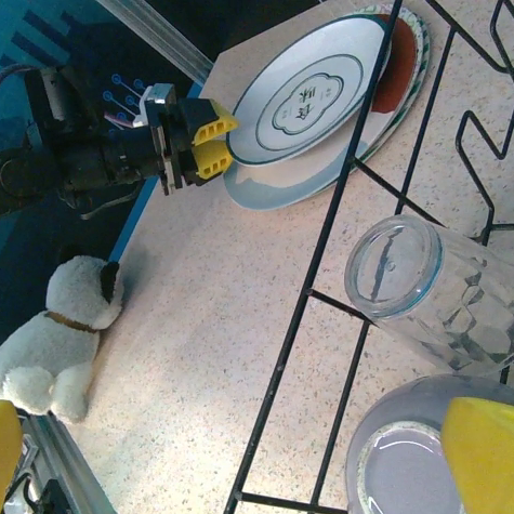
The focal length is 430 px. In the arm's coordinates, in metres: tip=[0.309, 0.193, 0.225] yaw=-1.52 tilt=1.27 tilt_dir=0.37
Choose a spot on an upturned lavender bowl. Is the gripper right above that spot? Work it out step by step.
Upturned lavender bowl: at (417, 471)
Going straight down, the gripper lands: right of the picture
Offset right in the picture ~ -0.014 m
Offset up in the picture ~ 0.012 m
Picture right, in the arm's axes = (cos(yaw), sin(yaw)) = (cos(-1.52), sin(-1.52)) = (0.051, -0.999)
Picture up, in the arm's axes = (-sin(yaw), cos(yaw)) = (0.999, 0.051)
Move = offset right * picture right + offset up * picture up = -0.014 * (0.051, -0.999) + 0.012 * (0.999, 0.051) = (0.011, 0.015) m
New position = tip + move = (0.309, 0.193) + (0.011, 0.015) = (0.320, 0.208) m
Distance to move = sqrt(0.011**2 + 0.015**2) = 0.019 m
Lined up (within 0.02 m)? 0.019 < 0.02, so yes
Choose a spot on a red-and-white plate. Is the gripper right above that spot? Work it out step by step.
Red-and-white plate: at (403, 49)
Going straight down, the gripper lands: right of the picture
Offset right in the picture ~ 0.054 m, after correcting for the viewing angle (in raw pixels, the point is left of the landing spot)
Offset up in the picture ~ 0.376 m
Picture right, in the arm's axes = (cos(yaw), sin(yaw)) = (cos(-1.52), sin(-1.52)) = (0.051, -0.999)
Picture up, in the arm's axes = (-sin(yaw), cos(yaw)) = (0.999, 0.051)
Move = offset right * picture right + offset up * picture up = 0.054 * (0.051, -0.999) + 0.376 * (0.999, 0.051) = (0.378, -0.035) m
New position = tip + move = (0.309, 0.193) + (0.378, -0.035) = (0.687, 0.158) m
Distance to move = sqrt(0.378**2 + (-0.035)**2) = 0.380 m
Lined up (within 0.02 m)? 0.380 >= 0.02, so no
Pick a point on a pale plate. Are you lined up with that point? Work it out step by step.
Pale plate: at (276, 187)
Going straight down, the gripper lands: right of the picture
Offset right in the picture ~ -0.114 m
Offset up in the picture ~ 0.322 m
Picture right, in the arm's axes = (cos(yaw), sin(yaw)) = (cos(-1.52), sin(-1.52)) = (0.051, -0.999)
Picture up, in the arm's axes = (-sin(yaw), cos(yaw)) = (0.999, 0.051)
Move = offset right * picture right + offset up * picture up = -0.114 * (0.051, -0.999) + 0.322 * (0.999, 0.051) = (0.316, 0.130) m
New position = tip + move = (0.309, 0.193) + (0.316, 0.130) = (0.625, 0.323) m
Distance to move = sqrt(0.316**2 + 0.130**2) = 0.342 m
Lined up (within 0.02 m)? 0.342 >= 0.02, so no
